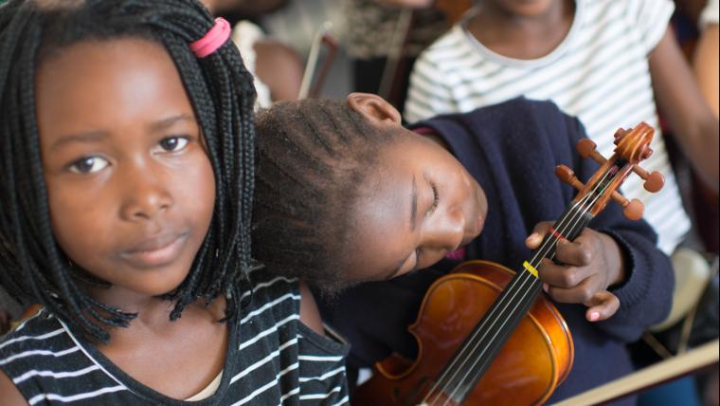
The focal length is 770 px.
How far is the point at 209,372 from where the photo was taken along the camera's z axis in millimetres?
748

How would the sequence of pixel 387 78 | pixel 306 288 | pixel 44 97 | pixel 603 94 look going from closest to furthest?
pixel 44 97
pixel 306 288
pixel 603 94
pixel 387 78

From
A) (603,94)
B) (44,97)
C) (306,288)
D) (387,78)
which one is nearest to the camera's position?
(44,97)

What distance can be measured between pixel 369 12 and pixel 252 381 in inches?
37.5

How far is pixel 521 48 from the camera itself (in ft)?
3.63

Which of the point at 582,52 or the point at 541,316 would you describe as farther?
the point at 582,52

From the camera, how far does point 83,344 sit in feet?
2.29

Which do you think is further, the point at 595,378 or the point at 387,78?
the point at 387,78

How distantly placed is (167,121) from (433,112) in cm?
62

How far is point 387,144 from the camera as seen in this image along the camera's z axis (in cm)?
74

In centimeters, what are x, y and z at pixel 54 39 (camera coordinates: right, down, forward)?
(-23, -12, 57)

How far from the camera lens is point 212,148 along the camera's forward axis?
0.65m

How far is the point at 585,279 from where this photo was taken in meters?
0.76

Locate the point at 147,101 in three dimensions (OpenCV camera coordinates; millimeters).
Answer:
(-161, -76, 582)

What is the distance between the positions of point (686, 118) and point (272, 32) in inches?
31.4

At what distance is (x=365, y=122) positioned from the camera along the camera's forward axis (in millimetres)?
752

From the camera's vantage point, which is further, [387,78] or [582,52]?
[387,78]

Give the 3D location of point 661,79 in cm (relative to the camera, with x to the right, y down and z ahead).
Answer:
(43, -17, 109)

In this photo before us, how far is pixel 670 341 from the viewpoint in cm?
100

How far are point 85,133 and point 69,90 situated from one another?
3cm

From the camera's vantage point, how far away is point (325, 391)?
82 centimetres

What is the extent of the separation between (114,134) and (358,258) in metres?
0.26

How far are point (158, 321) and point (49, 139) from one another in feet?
0.76
